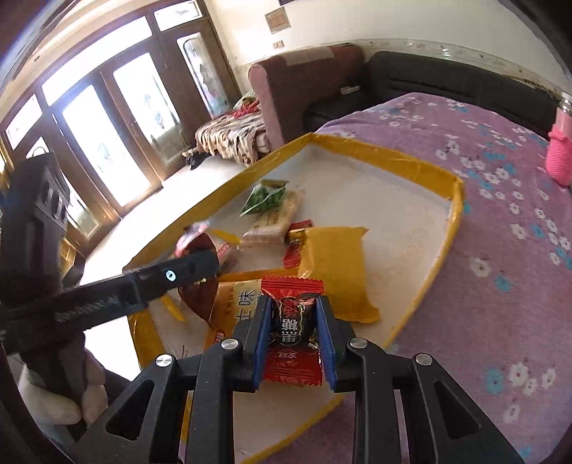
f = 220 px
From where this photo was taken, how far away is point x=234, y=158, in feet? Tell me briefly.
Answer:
I'd say 6.1 feet.
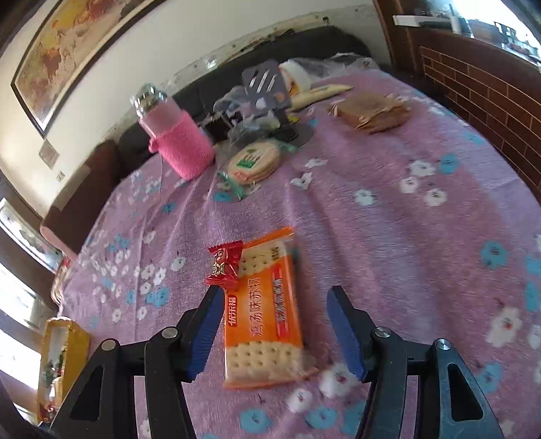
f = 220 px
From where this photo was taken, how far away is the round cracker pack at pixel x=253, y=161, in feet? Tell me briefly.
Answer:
I'd say 0.9 feet.
